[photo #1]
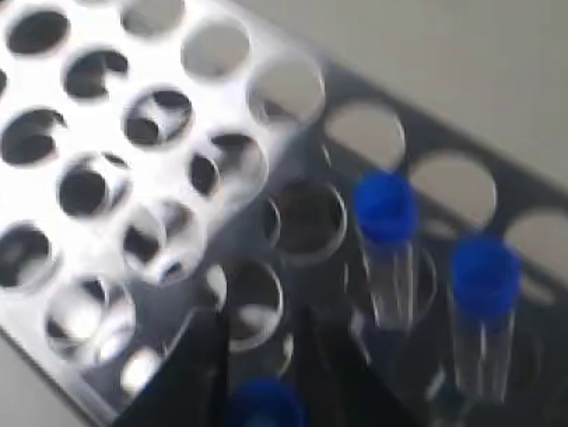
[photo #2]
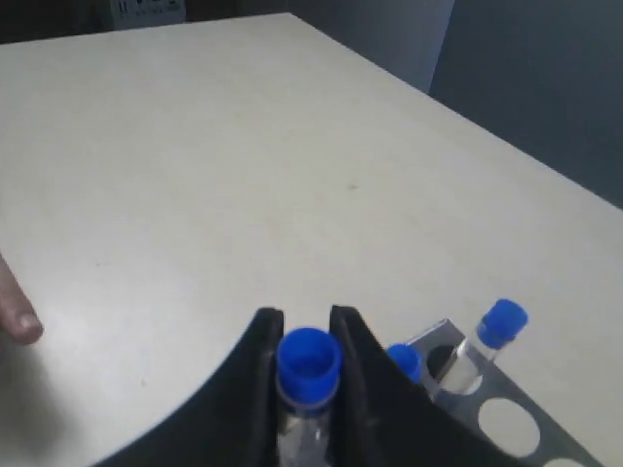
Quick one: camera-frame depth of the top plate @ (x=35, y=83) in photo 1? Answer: 203 millimetres
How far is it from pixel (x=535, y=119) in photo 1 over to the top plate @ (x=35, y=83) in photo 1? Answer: 192 millimetres
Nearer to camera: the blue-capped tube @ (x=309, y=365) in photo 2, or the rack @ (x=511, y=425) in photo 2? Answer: the blue-capped tube
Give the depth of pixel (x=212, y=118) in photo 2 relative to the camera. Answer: 493 millimetres
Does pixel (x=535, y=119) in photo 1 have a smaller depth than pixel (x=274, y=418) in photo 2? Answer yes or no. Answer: no
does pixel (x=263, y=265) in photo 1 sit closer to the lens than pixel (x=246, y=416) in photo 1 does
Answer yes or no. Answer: no
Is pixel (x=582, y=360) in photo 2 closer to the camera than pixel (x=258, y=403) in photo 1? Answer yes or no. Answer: no
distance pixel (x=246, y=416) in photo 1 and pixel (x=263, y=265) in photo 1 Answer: 76 millimetres
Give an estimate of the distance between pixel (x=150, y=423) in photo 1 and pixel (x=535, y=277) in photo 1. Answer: 108 millimetres
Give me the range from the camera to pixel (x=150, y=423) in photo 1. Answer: 82 millimetres
